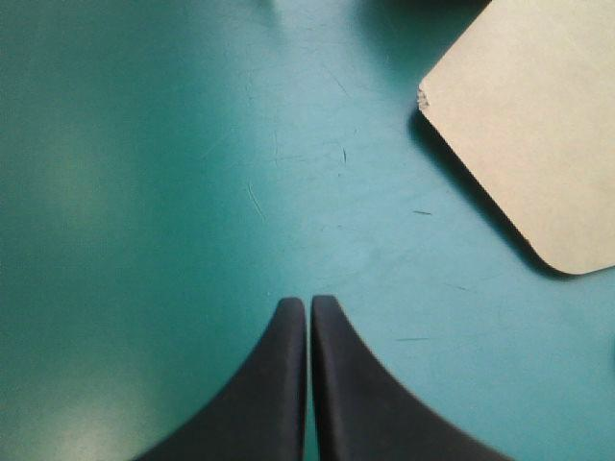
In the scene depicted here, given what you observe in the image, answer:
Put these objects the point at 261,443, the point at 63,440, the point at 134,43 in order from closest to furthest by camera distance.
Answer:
the point at 261,443
the point at 63,440
the point at 134,43

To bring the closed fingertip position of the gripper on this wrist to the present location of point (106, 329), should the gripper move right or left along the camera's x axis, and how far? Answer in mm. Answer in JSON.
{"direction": "left", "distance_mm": 91}

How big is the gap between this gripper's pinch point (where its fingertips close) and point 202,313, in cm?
11.1

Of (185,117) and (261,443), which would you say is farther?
(185,117)

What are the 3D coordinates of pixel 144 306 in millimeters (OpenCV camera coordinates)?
(-73, 46, 220)

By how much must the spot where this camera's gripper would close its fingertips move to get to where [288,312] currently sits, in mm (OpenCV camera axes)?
(-5, -8, -15)

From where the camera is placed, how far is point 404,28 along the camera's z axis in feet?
0.91

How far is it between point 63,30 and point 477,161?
0.799ft

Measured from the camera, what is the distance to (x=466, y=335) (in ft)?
0.70

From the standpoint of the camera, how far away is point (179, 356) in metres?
0.21

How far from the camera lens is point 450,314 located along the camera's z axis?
0.22 m

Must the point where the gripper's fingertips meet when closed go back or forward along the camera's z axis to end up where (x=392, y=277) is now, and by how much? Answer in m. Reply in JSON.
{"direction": "forward", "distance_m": 0.103}

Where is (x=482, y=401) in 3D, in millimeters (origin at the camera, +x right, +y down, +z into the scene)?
(75, 83, 203)

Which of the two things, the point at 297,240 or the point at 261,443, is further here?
the point at 297,240

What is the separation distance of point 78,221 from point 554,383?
23.1 centimetres

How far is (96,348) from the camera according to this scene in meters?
0.21

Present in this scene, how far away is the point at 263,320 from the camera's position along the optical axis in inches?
8.52

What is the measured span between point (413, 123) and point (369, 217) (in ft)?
0.20

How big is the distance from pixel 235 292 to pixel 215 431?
158 millimetres

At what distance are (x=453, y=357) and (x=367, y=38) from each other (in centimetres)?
17.9

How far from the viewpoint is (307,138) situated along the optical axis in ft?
0.82

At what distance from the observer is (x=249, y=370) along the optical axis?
0.08 metres

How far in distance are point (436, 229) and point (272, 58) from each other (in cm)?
13.3

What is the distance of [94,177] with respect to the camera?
245 mm

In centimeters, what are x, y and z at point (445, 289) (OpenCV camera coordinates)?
(6.5, 3.8, 22.0)

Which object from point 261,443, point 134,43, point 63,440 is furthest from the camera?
point 134,43

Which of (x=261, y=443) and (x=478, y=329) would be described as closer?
(x=261, y=443)
